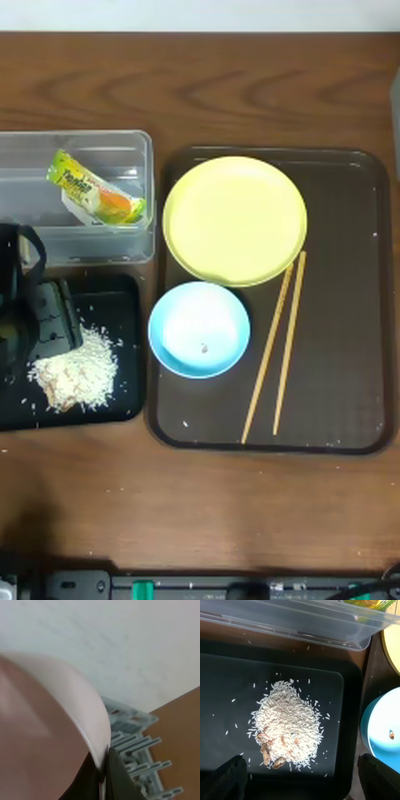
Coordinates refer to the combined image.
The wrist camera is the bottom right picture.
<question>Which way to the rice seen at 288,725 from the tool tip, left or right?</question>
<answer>left</answer>
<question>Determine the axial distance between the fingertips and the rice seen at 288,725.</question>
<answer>14 cm</answer>
